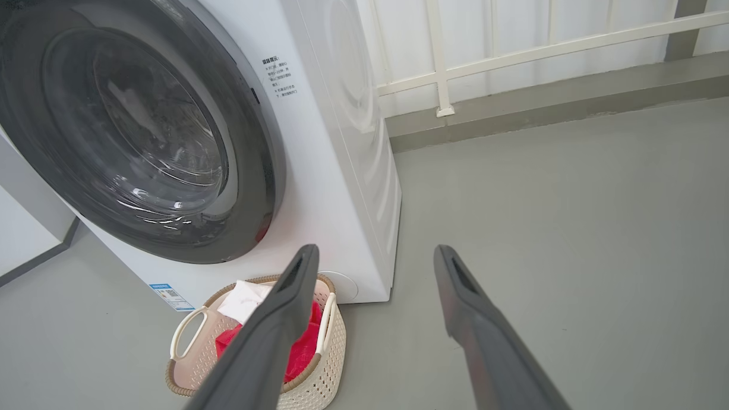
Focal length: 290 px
From the spot at 603,78, how far is the spot at 220,99? [millimeters] A rough figure will do. Leave out the unit.
Answer: 1310
Checking: how far is the spot at 220,99 from my camera right now? [millimeters] A rough figure will do. Leave out the unit.
Answer: 350
i need the depth for the spot at 335,252
[millimeters] A rough figure will do. Leave out the unit.
Answer: 533
